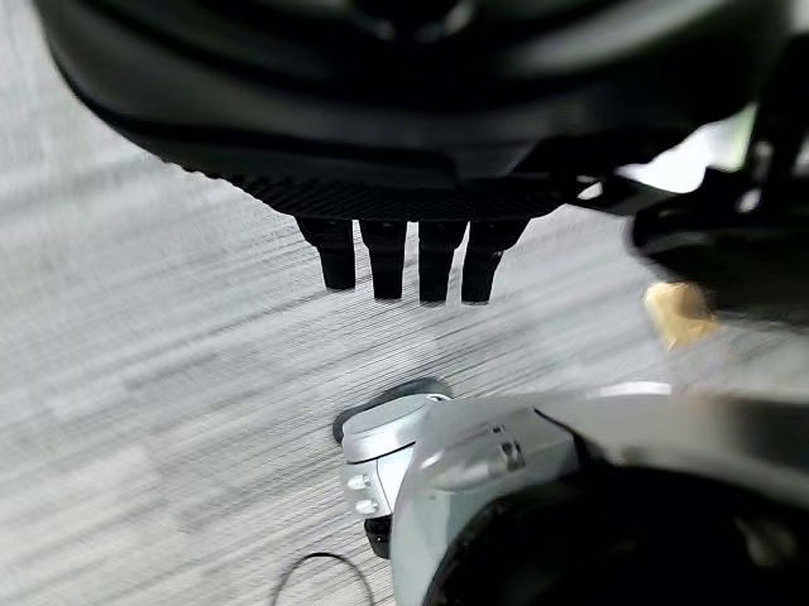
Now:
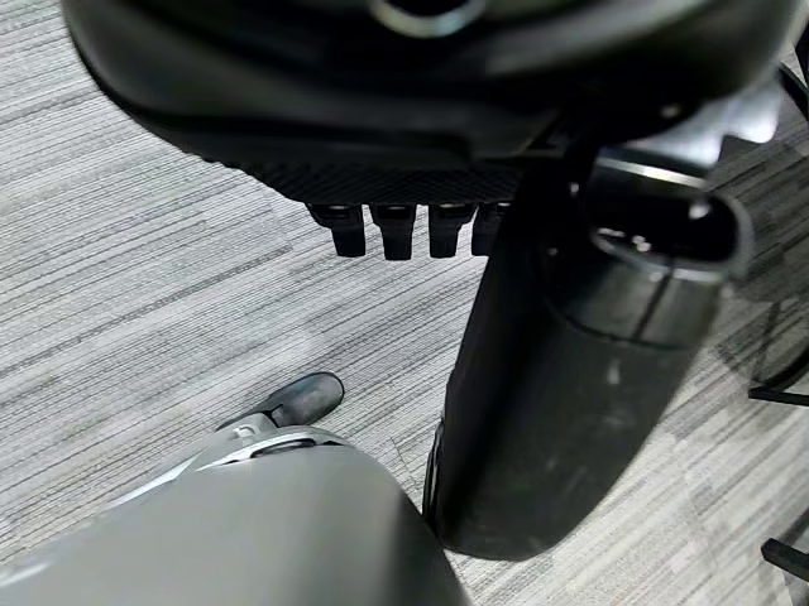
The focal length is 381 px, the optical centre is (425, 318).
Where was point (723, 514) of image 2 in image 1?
out of view
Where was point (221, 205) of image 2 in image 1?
hidden
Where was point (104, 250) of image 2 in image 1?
[273, 249]
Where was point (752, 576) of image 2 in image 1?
out of view
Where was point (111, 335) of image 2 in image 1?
[274, 320]
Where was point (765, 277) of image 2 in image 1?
out of view
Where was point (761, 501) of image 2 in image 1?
out of view
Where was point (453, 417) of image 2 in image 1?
on the gripper
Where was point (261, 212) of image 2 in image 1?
hidden
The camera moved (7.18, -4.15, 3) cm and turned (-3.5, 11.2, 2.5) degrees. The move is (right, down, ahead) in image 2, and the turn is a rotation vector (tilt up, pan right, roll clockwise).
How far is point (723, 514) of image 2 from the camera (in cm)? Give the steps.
Same point in image 1: out of view, so can't triangulate
Depth by eye ≈ 79.3 cm
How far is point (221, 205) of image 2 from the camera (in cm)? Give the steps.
Same point in image 1: hidden, so can't triangulate
Depth by eye ≈ 54.9 cm
